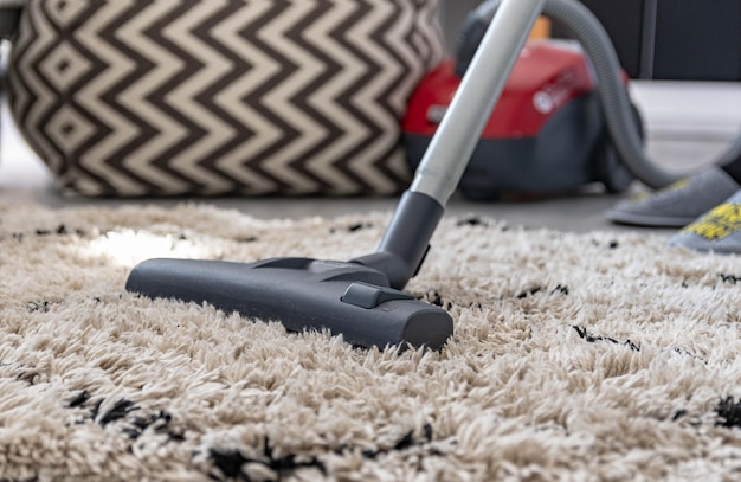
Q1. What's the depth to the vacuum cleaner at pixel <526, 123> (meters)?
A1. approximately 1.96 m

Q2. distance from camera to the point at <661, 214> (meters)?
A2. approximately 1.77 m

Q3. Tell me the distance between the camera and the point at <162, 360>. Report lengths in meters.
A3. approximately 1.11 m

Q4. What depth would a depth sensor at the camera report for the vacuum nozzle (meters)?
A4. approximately 1.16 m

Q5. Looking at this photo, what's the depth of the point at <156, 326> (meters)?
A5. approximately 1.17 m

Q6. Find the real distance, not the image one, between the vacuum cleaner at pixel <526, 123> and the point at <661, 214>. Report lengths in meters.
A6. approximately 0.27 m

